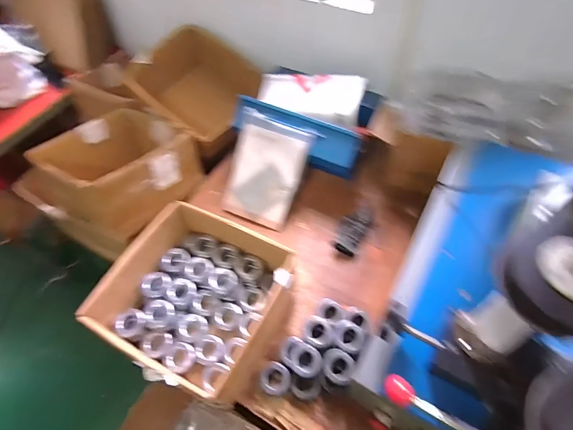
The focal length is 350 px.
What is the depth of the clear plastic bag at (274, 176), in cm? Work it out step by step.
Endpoints: (281, 123), (249, 220)
Actual span ≈ 27.7 cm
Span in pixels = √((281 - 249)² + (220 - 123)²) = 102 px
Distance from the camera = focal length · actual span / span in pixels = 350 · 27.7 / 102 = 95.0 cm
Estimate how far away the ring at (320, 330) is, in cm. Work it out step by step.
Endpoints: (317, 316), (317, 348)
Actual span ≈ 7.0 cm
Span in pixels = 348 - 316 = 32 px
Distance from the camera = focal length · actual span / span in pixels = 350 · 7.0 / 32 = 76.6 cm
